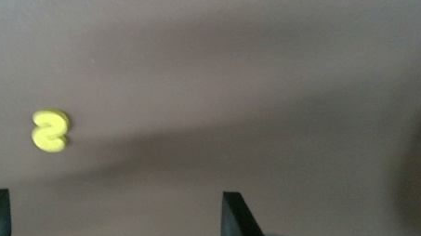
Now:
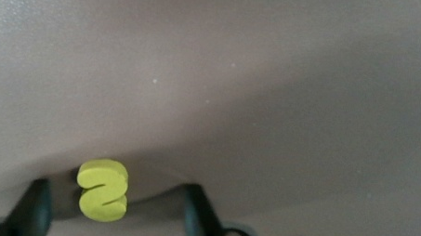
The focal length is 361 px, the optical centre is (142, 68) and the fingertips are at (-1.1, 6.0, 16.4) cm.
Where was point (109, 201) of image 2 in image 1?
[54, 138]
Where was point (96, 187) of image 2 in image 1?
[45, 126]
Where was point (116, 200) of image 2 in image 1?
[59, 137]
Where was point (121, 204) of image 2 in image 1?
[62, 141]
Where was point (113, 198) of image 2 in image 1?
[57, 136]
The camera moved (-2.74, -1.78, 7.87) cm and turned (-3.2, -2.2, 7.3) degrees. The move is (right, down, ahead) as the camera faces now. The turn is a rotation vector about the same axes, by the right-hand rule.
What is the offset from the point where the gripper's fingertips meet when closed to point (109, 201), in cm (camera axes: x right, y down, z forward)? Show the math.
In image 1: (54, 138)
Lens distortion: small
With the camera's turn undone = (54, 138) rotated by (3.2, 2.2, -7.3) degrees = (77, 126)
Disparity in y = 126 - 201 = -75 px
Pixels from centre = 126 - 68 = 58 px
Depth = (focal length * move down - pixels from centre * move ahead) / disparity = (361 * (-1.78) - 58 * 7.87) / (-75) = (-642.58 - 456.46) / (-75) = -1099.04 / (-75) = 14.7 cm
Right of the camera = (x - centre x) * depth / focal length = (109 - 142) * 14.7 / 361 = -1.3 cm
Down from the camera = (y - centre y) * depth / focal length = (201 - 68) * 14.7 / 361 = 5.4 cm
Offset = (right, down, depth) - fingertips = (-1.3, 5.4, 14.7) - (-1.1, 6.0, 16.4) = (-0.2, -0.6, -1.7) cm
Between the fingers? yes
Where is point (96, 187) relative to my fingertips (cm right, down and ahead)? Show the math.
In image 1: (45, 126)
Lens distortion: small
With the camera's turn undone = (45, 126) rotated by (3.2, 2.2, -7.3) degrees = (67, 116)
Disparity in y = 116 - 187 = -71 px
Pixels from centre = 116 - 68 = 48 px
Depth = (focal length * move down - pixels from centre * move ahead) / disparity = (361 * (-1.78) - 48 * 7.87) / (-71) = (-642.58 - 377.76) / (-71) = -1020.34 / (-71) = 14.4 cm
Right of the camera = (x - centre x) * depth / focal length = (96 - 142) * 14.4 / 361 = -1.8 cm
Down from the camera = (y - centre y) * depth / focal length = (187 - 68) * 14.4 / 361 = 4.7 cm
Offset = (right, down, depth) - fingertips = (-1.8, 4.7, 14.4) - (-1.1, 6.0, 16.4) = (-0.7, -1.3, -2.0) cm
Between the fingers? maybe
